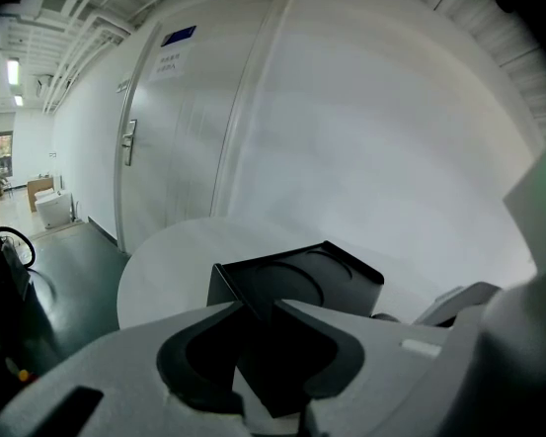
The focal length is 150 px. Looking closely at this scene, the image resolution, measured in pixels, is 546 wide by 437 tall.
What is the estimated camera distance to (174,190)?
752 mm

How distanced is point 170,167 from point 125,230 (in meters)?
0.846

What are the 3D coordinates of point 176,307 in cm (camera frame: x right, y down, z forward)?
(-13.7, 12.8, 16.5)

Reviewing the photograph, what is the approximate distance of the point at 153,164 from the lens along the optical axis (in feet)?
2.449

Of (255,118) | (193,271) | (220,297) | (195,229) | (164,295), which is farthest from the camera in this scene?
(255,118)

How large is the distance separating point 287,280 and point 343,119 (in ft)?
2.172

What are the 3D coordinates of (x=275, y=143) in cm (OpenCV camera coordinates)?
(1.6, -31.5, 60.1)

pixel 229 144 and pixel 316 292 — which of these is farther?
pixel 229 144

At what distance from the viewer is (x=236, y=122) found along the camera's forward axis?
1.991ft

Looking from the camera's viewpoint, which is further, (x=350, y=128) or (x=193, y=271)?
(x=350, y=128)

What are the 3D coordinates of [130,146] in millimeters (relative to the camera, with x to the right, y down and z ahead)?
(-991, -539, 745)

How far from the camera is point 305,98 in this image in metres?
0.538

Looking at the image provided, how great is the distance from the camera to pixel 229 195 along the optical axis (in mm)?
684

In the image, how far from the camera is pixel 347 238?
0.615m

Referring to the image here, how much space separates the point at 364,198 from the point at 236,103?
0.696m

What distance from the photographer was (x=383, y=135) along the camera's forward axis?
510 millimetres

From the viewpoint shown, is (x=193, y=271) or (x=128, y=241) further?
(x=128, y=241)

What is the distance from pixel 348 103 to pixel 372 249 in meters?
0.628

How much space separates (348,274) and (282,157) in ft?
1.741

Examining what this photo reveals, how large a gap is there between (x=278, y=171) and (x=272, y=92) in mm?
360

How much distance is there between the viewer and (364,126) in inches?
20.42

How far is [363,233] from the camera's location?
597 mm

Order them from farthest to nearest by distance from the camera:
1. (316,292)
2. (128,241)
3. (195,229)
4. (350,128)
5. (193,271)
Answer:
(128,241), (350,128), (195,229), (193,271), (316,292)
